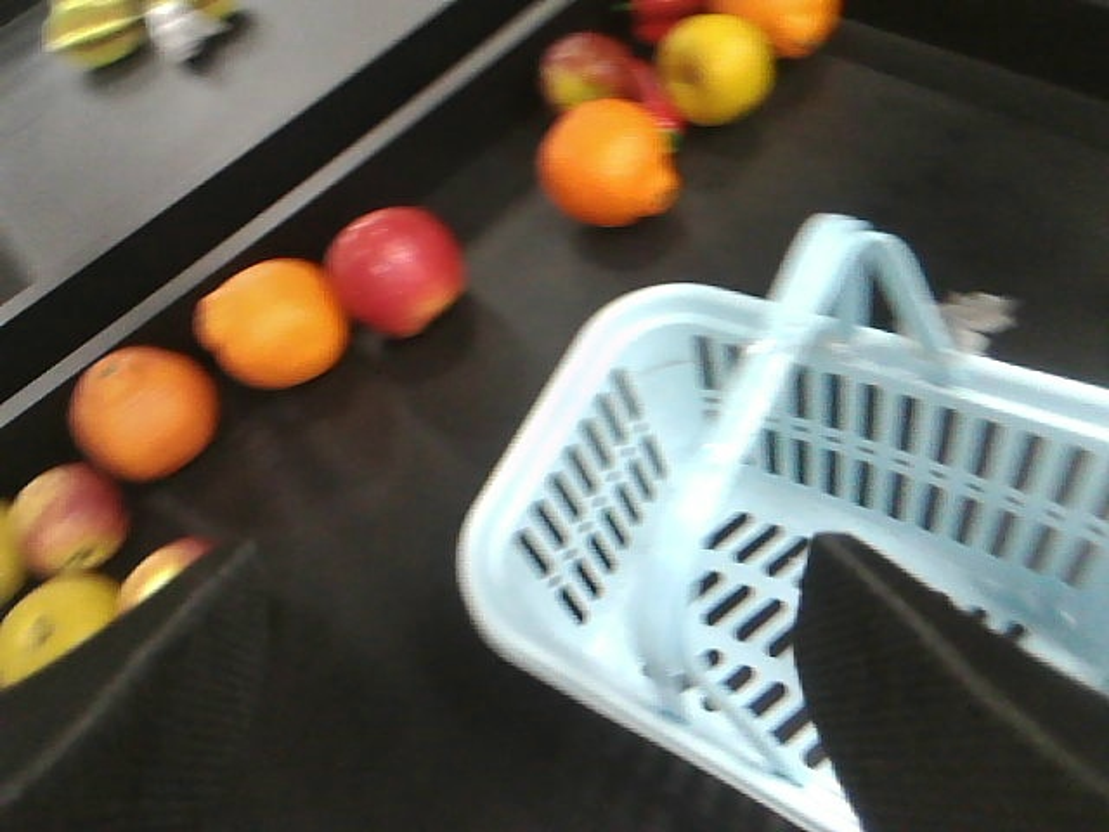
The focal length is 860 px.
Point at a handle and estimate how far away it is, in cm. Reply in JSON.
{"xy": [834, 252], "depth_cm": 28.8}
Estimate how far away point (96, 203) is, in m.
0.87
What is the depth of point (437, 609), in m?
0.52
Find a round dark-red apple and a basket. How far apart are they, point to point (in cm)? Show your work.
Round dark-red apple: at (394, 264), depth ≈ 59.3 cm
Basket: at (655, 602), depth ≈ 26.3 cm
Difference in the image plane ≈ 19.9 cm
Depth difference = 59.3 − 26.3 = 33.0 cm
Total distance = √(difference in the image plane² + depth difference²) = √(19.9² + 33.0²) = 38.5 cm
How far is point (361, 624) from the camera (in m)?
0.53
